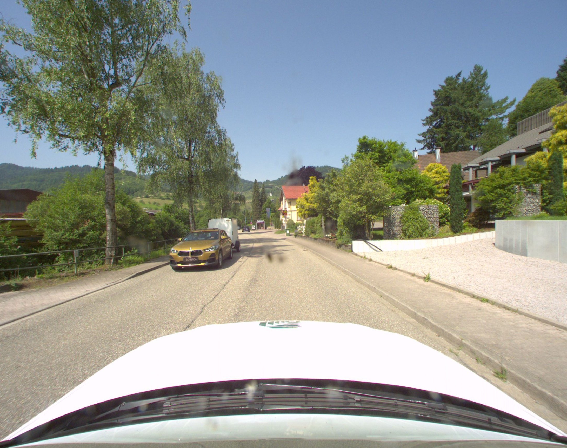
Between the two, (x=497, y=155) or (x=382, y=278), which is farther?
(x=497, y=155)

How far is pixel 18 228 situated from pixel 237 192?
3626 cm

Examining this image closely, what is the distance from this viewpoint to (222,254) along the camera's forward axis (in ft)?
32.4

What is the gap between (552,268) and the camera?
22.1ft

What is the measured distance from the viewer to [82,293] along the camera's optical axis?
617 cm

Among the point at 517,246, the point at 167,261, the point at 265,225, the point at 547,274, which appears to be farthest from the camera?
the point at 265,225

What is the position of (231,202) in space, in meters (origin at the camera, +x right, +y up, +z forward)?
(-10.94, 4.39, 52.27)

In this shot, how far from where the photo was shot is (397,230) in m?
13.3

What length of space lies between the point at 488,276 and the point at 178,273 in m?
9.02

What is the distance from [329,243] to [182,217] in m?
52.3

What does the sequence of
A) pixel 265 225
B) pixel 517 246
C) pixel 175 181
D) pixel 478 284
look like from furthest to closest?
pixel 265 225, pixel 175 181, pixel 517 246, pixel 478 284

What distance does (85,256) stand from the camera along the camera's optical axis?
1880 centimetres

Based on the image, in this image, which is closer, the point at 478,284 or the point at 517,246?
the point at 478,284

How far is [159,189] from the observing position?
19.3 meters

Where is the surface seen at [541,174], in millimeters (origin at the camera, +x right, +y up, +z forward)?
(11588, 2187, 11702)

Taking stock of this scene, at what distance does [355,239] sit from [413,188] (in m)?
10.1

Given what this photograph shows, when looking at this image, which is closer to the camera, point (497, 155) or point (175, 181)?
point (175, 181)

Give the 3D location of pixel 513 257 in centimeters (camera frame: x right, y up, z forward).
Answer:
(752, -109, 847)

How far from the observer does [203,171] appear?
2092 cm

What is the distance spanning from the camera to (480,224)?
45.2ft

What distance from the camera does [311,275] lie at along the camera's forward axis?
7755 mm

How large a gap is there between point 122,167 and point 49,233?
43.2 ft

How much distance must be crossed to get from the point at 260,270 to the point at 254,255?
15.1 ft
